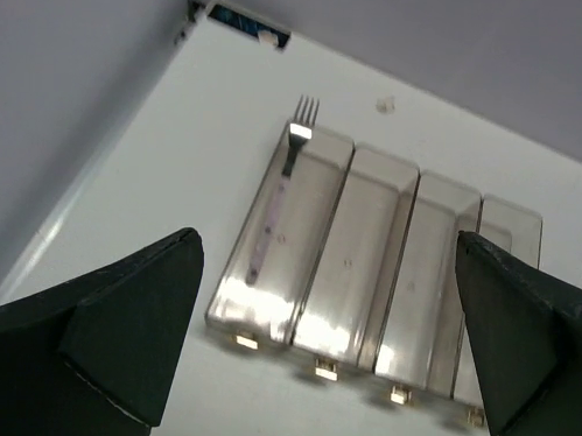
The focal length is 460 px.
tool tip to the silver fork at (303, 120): 440 mm
